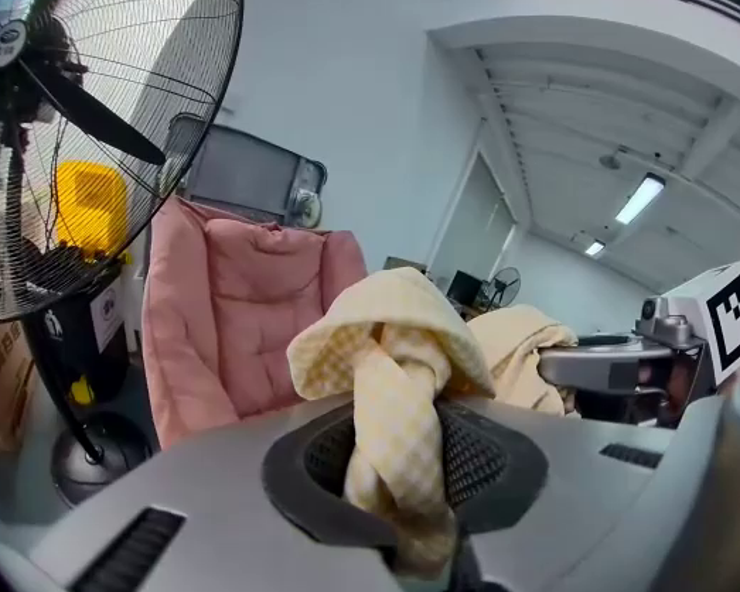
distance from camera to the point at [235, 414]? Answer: 38.5 cm.
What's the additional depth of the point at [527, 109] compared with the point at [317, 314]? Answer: 66.5 cm.
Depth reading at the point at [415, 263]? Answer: 211.0 cm.
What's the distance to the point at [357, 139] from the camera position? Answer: 111.9 cm.
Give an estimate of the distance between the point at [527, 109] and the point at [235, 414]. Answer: 305.0 cm.
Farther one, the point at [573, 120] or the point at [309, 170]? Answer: The point at [573, 120].
